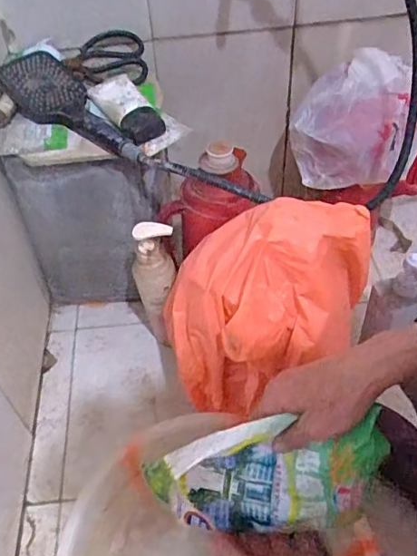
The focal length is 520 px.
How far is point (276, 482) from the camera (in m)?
0.418
